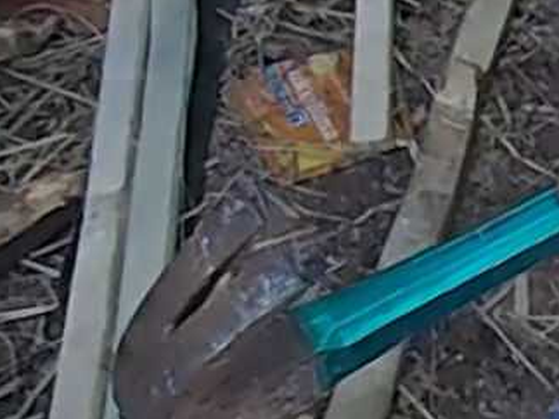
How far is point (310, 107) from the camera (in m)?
0.47
